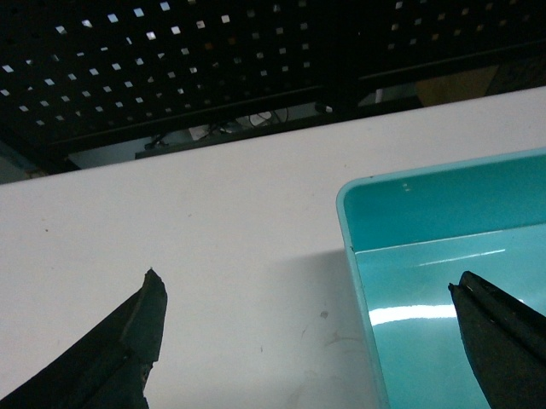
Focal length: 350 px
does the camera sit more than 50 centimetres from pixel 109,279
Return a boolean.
false
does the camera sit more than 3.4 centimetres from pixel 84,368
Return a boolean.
true
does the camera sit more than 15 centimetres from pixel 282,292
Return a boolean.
true
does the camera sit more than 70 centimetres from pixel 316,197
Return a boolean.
false
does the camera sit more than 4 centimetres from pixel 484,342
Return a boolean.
true
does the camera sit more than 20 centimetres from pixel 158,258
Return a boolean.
true
